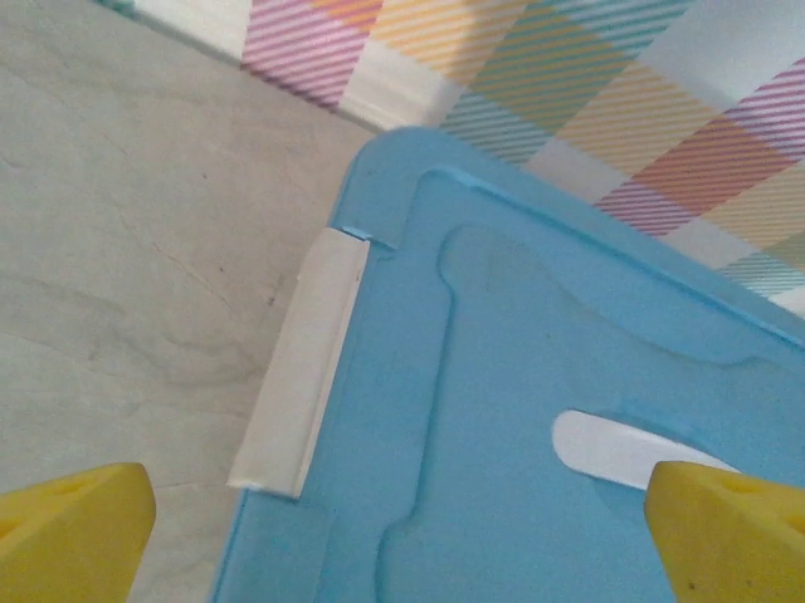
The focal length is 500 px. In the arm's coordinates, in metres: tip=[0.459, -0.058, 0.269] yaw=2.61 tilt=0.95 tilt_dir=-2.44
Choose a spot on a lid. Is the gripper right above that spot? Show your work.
Lid: at (503, 416)
Going straight down, the gripper lands at: (302, 502)
Offset right in the image ≈ 0.075 m
Offset up in the image ≈ 0.031 m
Image right, in the arm's axes = (cos(yaw), sin(yaw)) = (cos(2.61), sin(2.61)) = (-0.862, 0.507)
Image up, in the arm's axes = (-sin(yaw), cos(yaw)) = (-0.507, -0.862)
Move = offset right * image right + offset up * image up = 0.075 * (-0.862, 0.507) + 0.031 * (-0.507, -0.862) = (-0.080, 0.011) m
Target = tip + move = (0.459, -0.058) + (-0.080, 0.011) = (0.379, -0.047) m
Distance to move = sqrt((-0.080)^2 + 0.011^2) = 0.081 m
Lined up (within 0.02 m)? 0.081 >= 0.02, so no
